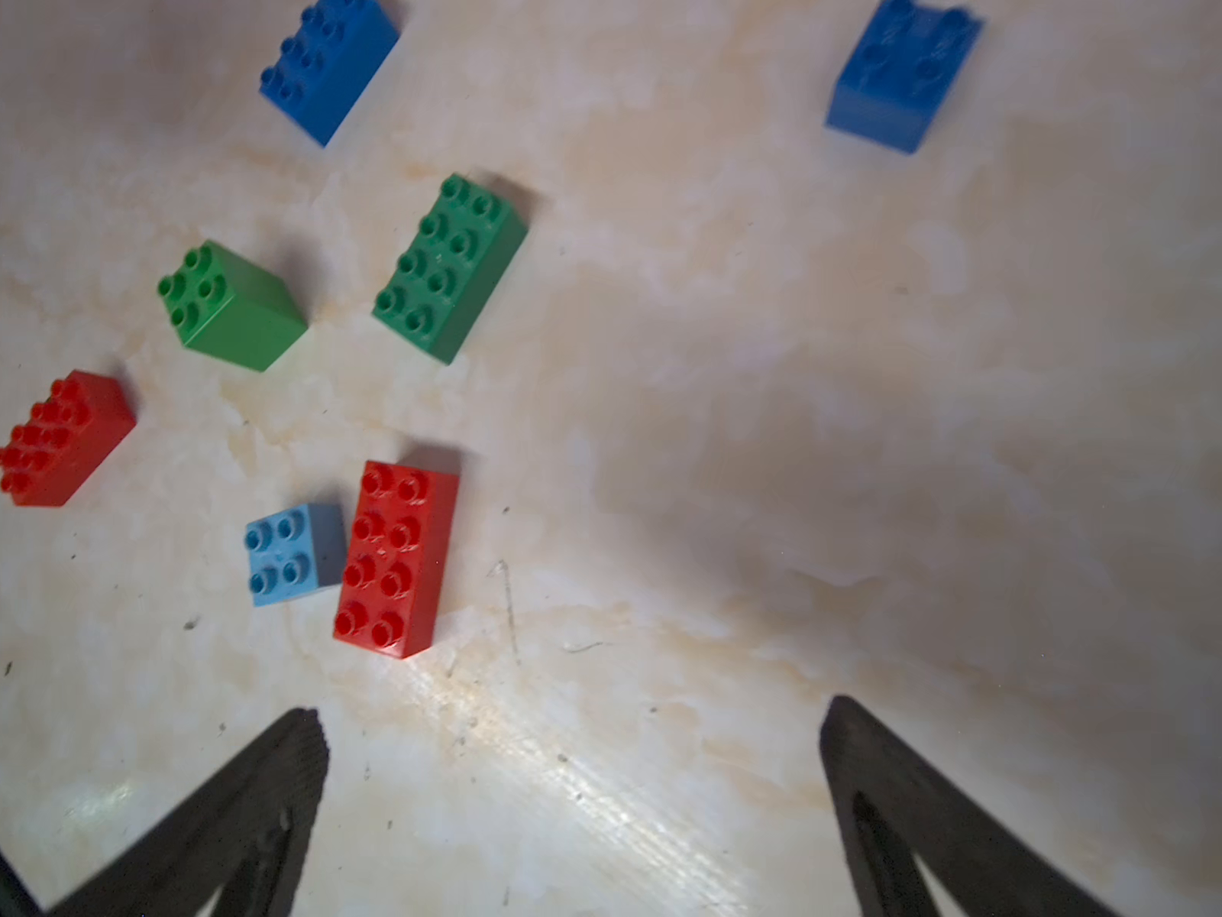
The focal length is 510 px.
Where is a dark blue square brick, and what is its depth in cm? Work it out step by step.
Location: (897, 78)
Opposite edges: (857, 46), (946, 93)
Span in pixels = √((946 − 857)² + (93 − 46)²) = 101 px
Actual span ≈ 3.1 cm
Distance from the camera = focal length × actual span / span in pixels = 510 × 3.1 / 101 = 15.7 cm
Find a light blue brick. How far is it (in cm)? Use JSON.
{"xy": [295, 542], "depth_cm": 20.6}
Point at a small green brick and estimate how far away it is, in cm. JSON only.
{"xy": [234, 316], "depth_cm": 21.3}
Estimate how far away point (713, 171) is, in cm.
19.8
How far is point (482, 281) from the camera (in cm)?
20.7
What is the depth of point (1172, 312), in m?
0.152
